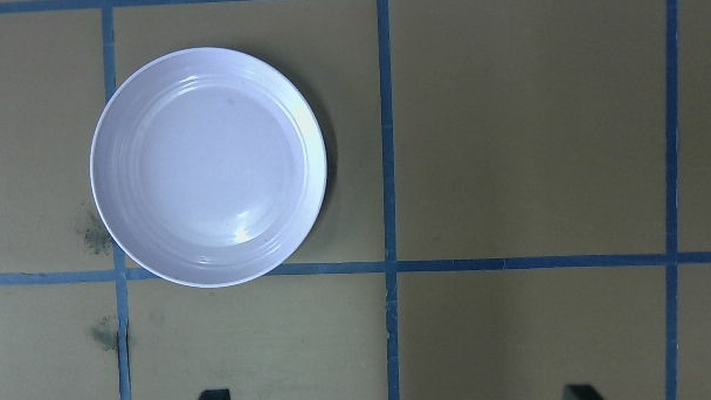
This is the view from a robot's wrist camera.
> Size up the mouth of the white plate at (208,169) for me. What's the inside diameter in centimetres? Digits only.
18.4
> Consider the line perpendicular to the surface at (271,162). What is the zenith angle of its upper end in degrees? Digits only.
0
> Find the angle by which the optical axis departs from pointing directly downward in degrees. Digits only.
3
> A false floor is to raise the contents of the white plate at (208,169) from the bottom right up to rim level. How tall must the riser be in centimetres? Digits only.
2.3
